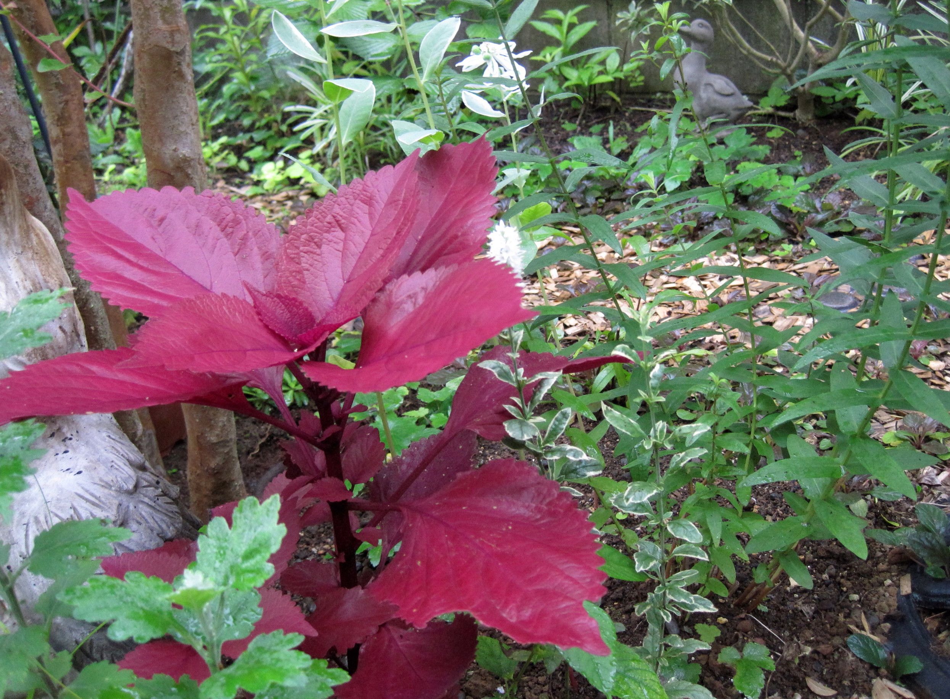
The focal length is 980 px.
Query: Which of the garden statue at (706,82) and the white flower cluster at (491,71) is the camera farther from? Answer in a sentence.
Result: Of the garden statue at (706,82) and the white flower cluster at (491,71), the one farther from the camera is the garden statue.
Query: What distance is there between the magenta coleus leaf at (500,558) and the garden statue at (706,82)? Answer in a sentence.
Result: Going straight from the magenta coleus leaf at (500,558) to the garden statue at (706,82) covers 189.2 cm.
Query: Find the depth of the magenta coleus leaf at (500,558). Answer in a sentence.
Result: The camera sees the magenta coleus leaf at (500,558) at a depth of 71.1 cm.
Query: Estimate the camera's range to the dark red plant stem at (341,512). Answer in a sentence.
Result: The camera's distance to the dark red plant stem at (341,512) comes out to 84.0 cm.
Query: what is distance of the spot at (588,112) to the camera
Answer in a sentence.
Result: The spot at (588,112) sits 293.0 cm from the camera.
